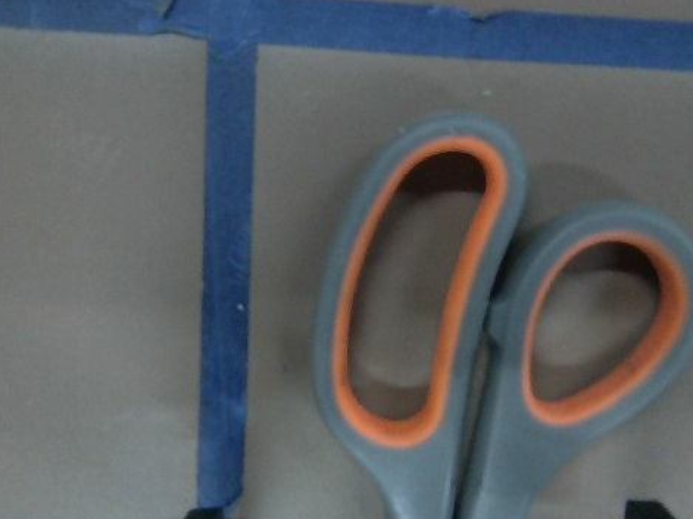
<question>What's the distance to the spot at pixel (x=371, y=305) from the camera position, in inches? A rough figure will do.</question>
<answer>6 in.</answer>
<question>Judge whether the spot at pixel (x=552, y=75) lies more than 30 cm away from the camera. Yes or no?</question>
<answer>No.</answer>
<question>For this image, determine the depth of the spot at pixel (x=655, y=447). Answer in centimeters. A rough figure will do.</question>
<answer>15 cm.</answer>
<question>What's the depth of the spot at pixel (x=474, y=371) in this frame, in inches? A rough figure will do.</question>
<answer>6 in.</answer>
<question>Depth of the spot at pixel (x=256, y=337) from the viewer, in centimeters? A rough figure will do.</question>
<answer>15 cm.</answer>
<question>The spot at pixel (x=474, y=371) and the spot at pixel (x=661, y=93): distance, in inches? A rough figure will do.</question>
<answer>3 in.</answer>
